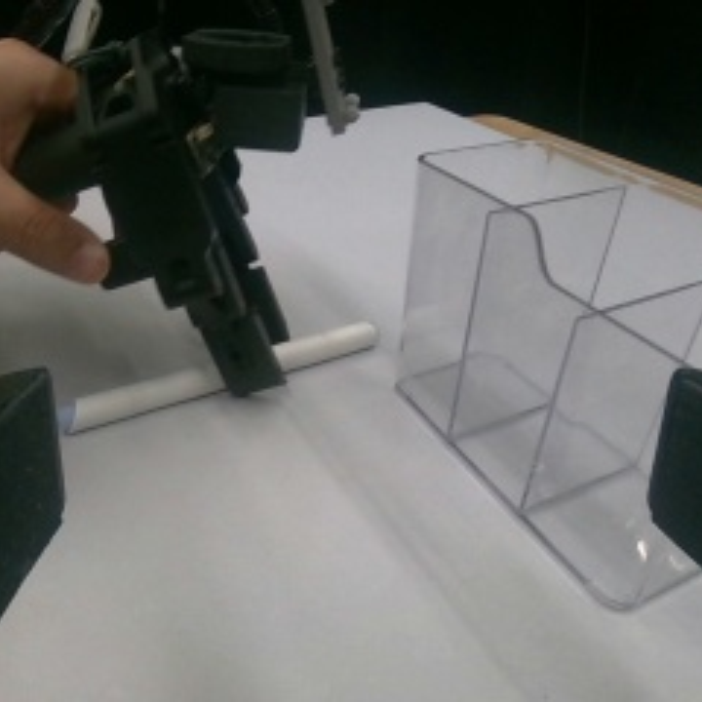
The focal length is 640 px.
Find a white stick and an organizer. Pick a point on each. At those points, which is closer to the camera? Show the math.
White stick: at (147, 396), depth ~ 25.7 cm
Organizer: at (595, 279), depth ~ 23.1 cm
Compare the depths: 23.1 < 25.7
Closer to the camera: organizer
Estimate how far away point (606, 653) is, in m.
0.177
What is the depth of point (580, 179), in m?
0.229
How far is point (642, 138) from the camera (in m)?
1.851
